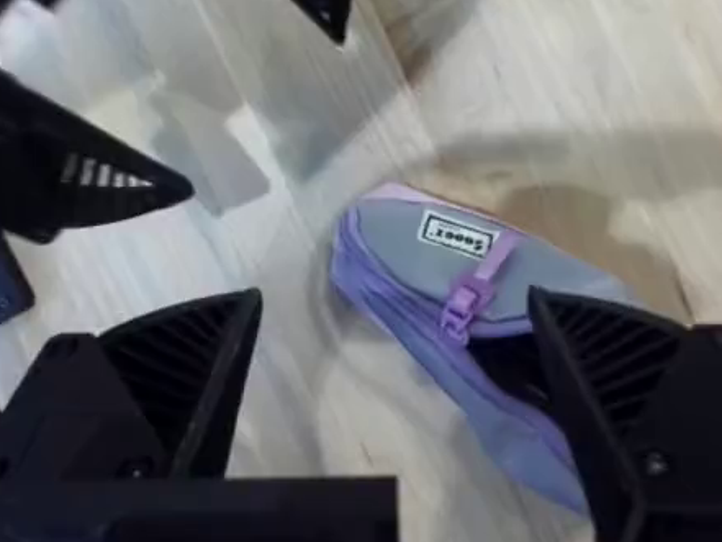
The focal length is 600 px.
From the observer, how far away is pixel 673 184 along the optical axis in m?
0.315

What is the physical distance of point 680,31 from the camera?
302 mm

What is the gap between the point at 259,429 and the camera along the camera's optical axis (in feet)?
1.311

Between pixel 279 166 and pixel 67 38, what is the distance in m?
0.157

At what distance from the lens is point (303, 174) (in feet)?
1.182

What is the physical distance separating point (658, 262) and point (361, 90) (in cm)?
19.3

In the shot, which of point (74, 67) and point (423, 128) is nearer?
point (423, 128)

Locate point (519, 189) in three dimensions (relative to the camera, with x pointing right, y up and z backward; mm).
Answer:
(90, 46, -333)

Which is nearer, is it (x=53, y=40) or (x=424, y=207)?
(x=424, y=207)

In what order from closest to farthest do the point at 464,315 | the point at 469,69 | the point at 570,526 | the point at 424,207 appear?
1. the point at 464,315
2. the point at 424,207
3. the point at 469,69
4. the point at 570,526

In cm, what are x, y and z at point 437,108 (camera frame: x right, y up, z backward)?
(4.4, 9.2, -33.6)

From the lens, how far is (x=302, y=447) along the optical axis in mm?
395

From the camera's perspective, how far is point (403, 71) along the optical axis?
0.337 metres

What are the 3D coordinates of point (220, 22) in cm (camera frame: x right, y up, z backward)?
(-8.3, 14.7, -35.5)

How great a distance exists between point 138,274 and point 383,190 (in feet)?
0.582

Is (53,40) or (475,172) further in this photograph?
(53,40)

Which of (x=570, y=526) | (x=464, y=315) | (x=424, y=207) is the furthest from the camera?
(x=570, y=526)

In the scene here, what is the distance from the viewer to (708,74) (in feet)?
0.992

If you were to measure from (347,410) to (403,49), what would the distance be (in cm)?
22.1

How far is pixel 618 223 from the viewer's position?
0.325 m

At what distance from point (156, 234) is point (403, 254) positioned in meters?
0.186

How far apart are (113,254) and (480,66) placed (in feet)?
0.851

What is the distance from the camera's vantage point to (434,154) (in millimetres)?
341
